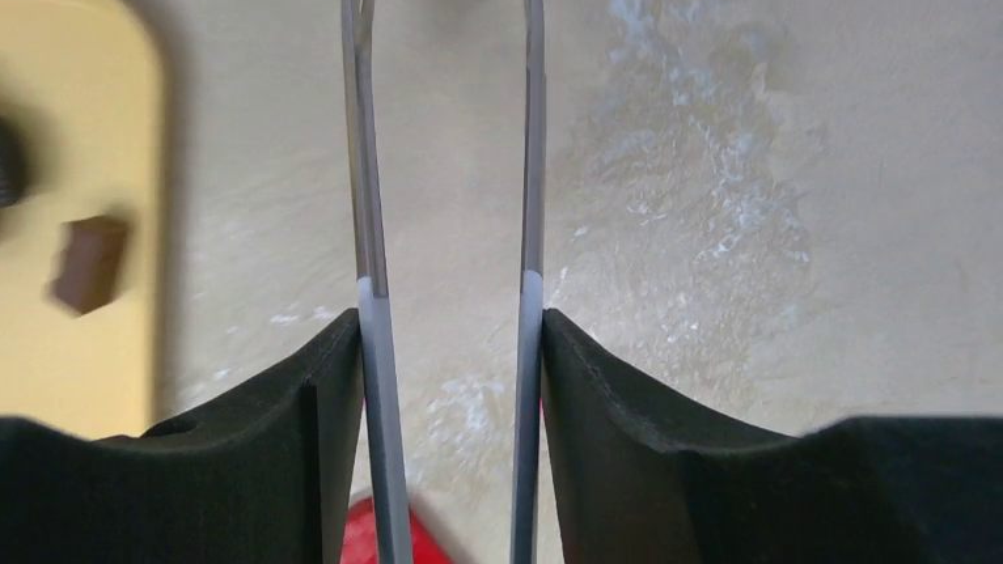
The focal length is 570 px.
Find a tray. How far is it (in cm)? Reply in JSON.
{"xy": [45, 41], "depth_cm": 21.2}
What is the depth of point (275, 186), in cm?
23.1
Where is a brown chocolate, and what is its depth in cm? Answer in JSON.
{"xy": [83, 287], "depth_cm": 21.7}
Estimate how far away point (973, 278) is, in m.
0.25
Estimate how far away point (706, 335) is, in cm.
25.2
